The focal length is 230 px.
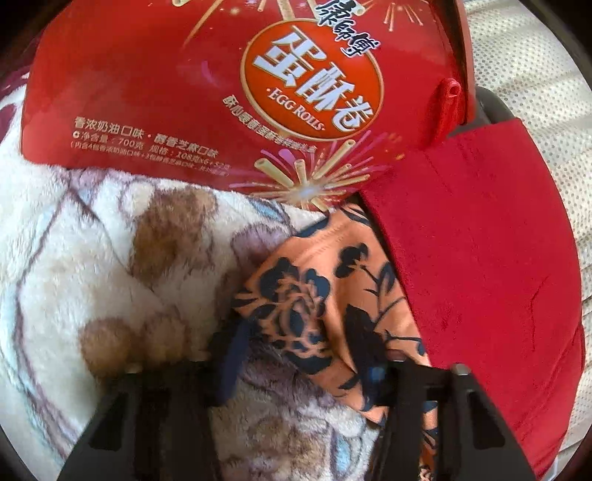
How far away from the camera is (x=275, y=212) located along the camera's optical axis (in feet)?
0.60

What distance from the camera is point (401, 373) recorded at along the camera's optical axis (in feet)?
0.22

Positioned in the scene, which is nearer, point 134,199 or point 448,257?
point 134,199

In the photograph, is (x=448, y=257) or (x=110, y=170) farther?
(x=448, y=257)

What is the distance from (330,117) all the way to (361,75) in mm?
32

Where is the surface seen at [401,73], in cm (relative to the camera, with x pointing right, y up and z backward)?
(6.0, 10.1, -8.7)

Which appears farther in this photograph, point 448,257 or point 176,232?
point 448,257

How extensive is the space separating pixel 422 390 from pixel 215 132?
0.470 feet

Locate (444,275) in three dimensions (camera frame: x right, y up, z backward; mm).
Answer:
(216, -33, -276)

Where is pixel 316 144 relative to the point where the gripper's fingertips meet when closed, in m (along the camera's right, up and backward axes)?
(0.014, 0.104, -0.002)

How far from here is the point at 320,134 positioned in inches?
4.89

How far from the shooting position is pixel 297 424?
0.376 feet

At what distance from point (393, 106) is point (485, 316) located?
33.8 centimetres

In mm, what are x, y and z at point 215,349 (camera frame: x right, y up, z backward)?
(-31, -38, -79)

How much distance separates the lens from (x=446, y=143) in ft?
1.01

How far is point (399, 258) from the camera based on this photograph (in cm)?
29.3

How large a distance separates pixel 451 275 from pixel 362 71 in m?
0.30

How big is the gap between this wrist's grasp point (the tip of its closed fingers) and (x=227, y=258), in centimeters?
5.1

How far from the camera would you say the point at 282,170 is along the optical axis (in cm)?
14.9

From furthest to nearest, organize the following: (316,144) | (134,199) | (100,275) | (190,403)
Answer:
1. (316,144)
2. (134,199)
3. (100,275)
4. (190,403)

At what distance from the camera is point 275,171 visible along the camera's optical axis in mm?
148

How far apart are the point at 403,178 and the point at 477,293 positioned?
0.704 ft

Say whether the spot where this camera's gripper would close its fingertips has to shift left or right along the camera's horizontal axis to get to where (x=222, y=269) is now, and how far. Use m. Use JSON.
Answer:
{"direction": "left", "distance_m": 0.042}

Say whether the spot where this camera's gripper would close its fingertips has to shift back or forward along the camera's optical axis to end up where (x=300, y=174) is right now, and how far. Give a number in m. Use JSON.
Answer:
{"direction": "forward", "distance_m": 0.028}

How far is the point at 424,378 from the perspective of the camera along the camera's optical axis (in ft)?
0.21

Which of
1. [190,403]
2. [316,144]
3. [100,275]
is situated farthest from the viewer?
[316,144]

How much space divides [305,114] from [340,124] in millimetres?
26
